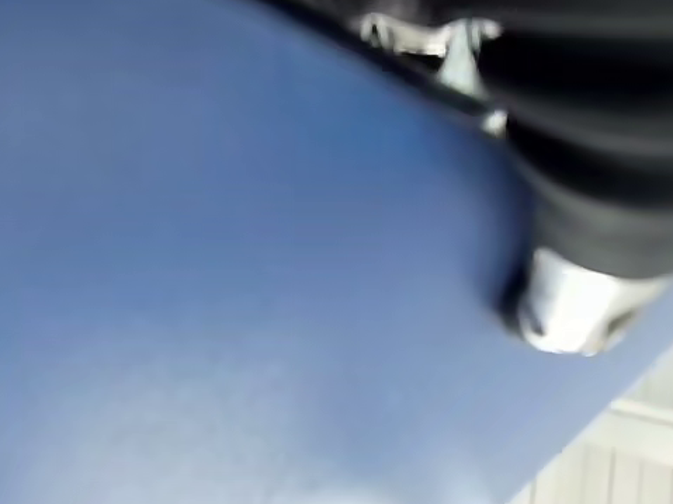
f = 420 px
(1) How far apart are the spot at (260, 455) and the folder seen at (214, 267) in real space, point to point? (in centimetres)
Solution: Looks like 4.3 cm.
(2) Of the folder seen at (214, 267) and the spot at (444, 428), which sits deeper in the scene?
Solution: The spot at (444, 428) is more distant.
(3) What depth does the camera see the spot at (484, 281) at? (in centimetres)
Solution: I'd say 7.9 cm.
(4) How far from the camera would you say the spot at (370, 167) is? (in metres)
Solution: The camera is 0.060 m from the spot at (370, 167).
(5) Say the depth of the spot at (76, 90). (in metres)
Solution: It's about 0.049 m away.
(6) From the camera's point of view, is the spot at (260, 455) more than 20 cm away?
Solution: No.
